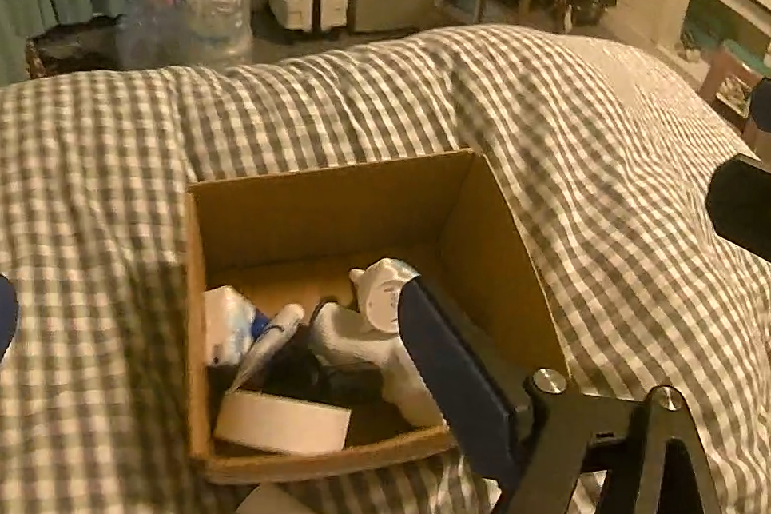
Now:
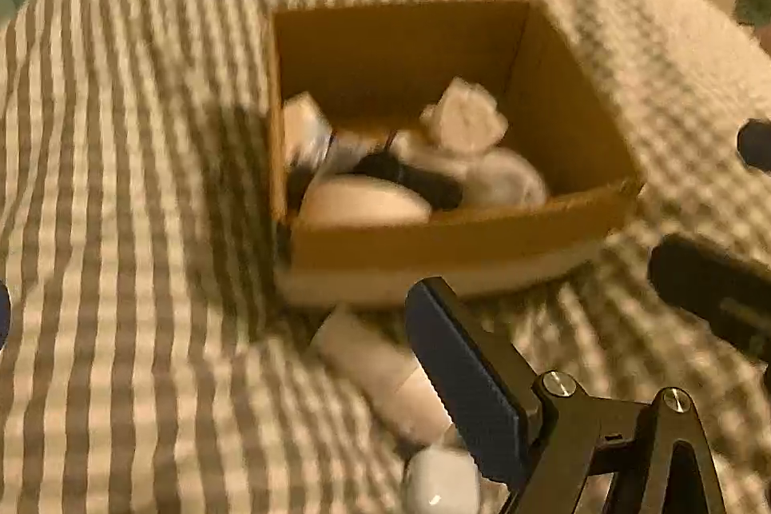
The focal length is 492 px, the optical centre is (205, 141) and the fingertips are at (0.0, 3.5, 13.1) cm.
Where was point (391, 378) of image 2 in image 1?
out of view
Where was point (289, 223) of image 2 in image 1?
[205, 458]
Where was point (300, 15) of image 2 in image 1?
[221, 187]
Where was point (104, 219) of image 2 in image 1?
[35, 419]
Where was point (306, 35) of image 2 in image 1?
[230, 204]
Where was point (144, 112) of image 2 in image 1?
[66, 288]
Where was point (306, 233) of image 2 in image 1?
[221, 465]
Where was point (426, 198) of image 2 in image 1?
[343, 406]
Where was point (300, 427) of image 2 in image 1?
out of view
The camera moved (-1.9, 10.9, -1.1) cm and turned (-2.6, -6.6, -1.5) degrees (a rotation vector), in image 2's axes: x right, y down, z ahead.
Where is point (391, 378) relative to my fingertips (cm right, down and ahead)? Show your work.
Match in image 1: out of view, so can't triangulate
Depth by eye ~ 23.2 cm
Right of the camera ~ 10.1 cm
Down from the camera ~ 12.9 cm
From the fingertips = (right, down, depth) - fingertips = (10.1, 12.9, 23.2) - (0.0, 3.5, 13.1) = (10.1, 9.4, 10.1) cm
Would closing now pinch that exact spot? no
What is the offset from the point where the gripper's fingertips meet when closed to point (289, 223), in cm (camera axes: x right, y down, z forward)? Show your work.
Match in image 1: (205, 458)
Lens distortion: too large to triangulate
Depth by eye ~ 22.0 cm
Right of the camera = (x - centre x) * depth / focal length = (289 - 205) * 22.0 / 492 = 3.8 cm
Down from the camera = (y - centre y) * depth / focal length = (223 - 141) * 22.0 / 492 = 3.7 cm
From the fingertips = (right, down, depth) - fingertips = (3.8, 3.7, 22.0) - (0.0, 3.5, 13.1) = (3.8, 0.2, 8.9) cm
Would closing now pinch that exact spot? no
